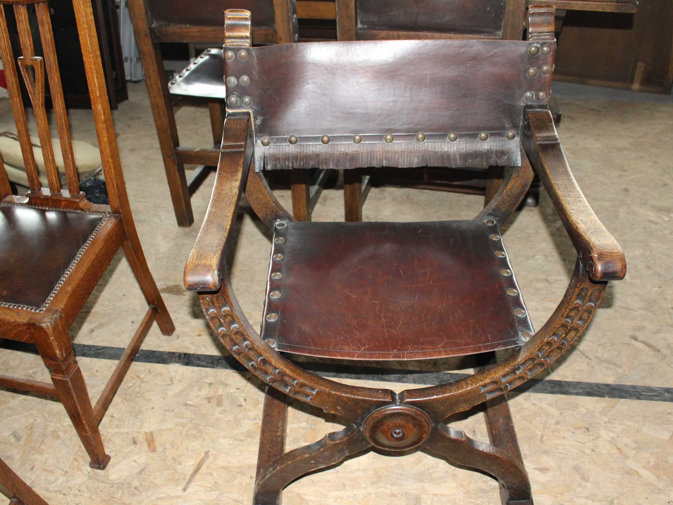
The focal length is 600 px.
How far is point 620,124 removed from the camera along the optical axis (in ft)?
10.7

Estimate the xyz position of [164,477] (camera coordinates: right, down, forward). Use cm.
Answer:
(-46, 60, 160)

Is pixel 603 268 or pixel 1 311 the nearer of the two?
pixel 603 268

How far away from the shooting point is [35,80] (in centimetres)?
155

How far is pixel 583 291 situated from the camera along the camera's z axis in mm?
1125

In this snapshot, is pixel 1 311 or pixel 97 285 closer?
pixel 1 311

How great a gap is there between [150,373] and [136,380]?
0.15 ft

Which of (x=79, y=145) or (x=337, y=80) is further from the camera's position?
(x=79, y=145)

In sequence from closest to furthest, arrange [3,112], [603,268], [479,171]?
[603,268], [479,171], [3,112]

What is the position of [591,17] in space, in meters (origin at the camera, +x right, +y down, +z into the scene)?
(1.58, -1.45, 3.68)

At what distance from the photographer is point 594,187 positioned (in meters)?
2.72

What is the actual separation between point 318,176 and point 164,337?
102 cm

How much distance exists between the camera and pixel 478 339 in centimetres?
125

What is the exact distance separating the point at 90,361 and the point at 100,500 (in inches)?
20.5

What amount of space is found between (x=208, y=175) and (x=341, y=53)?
5.39 feet

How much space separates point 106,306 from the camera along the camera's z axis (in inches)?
84.9

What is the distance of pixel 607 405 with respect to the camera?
5.75 ft

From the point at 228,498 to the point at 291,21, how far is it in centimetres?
139

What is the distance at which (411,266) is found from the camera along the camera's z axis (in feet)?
4.72

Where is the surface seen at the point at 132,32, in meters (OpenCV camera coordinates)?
(-1.27, -1.36, 3.74)

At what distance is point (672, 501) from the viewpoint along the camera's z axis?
4.95 feet

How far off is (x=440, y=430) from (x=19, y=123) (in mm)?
1345

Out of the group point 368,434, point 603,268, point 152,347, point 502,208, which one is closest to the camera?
point 603,268
